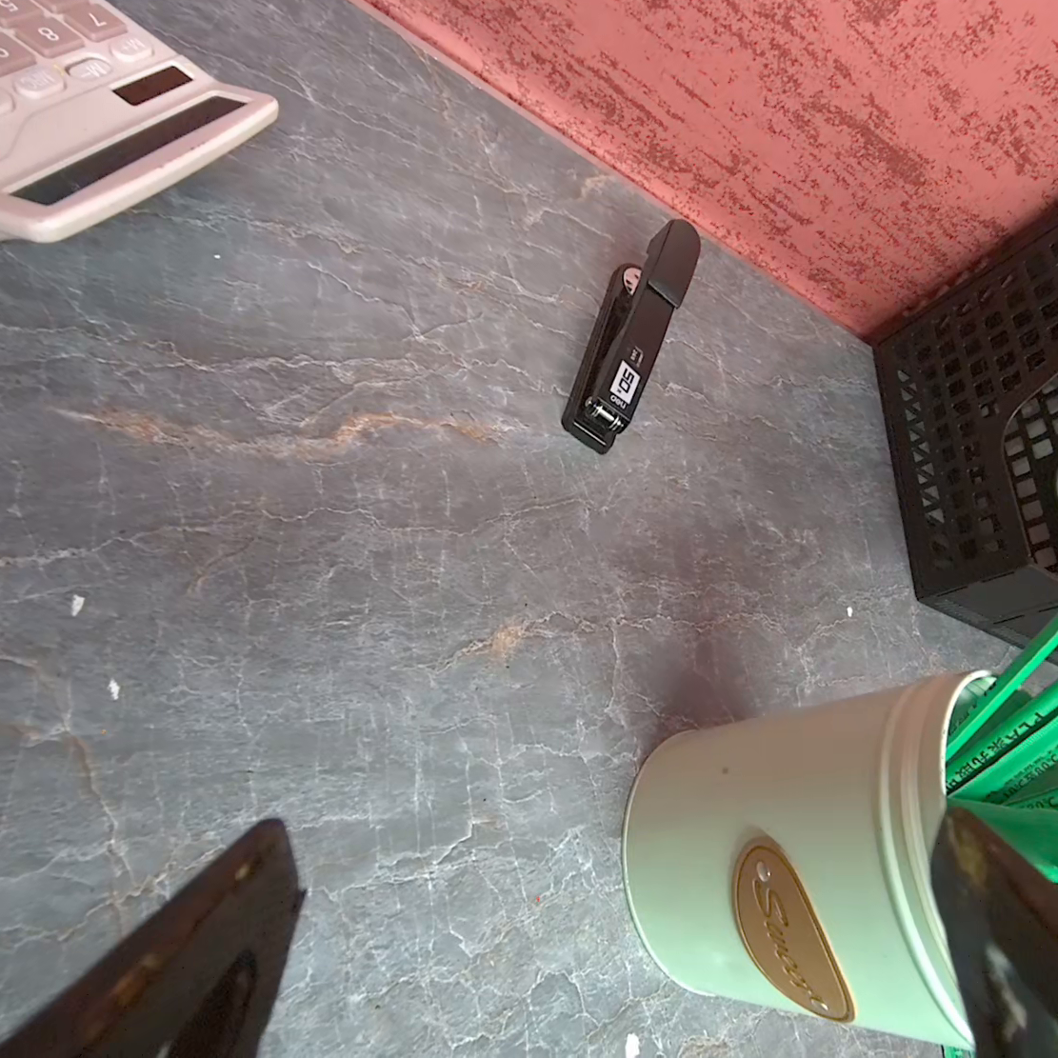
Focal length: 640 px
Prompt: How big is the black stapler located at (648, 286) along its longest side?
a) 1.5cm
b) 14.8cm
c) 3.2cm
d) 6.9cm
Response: b)

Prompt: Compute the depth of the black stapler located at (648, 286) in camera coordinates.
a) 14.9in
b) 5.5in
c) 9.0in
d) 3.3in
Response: a)

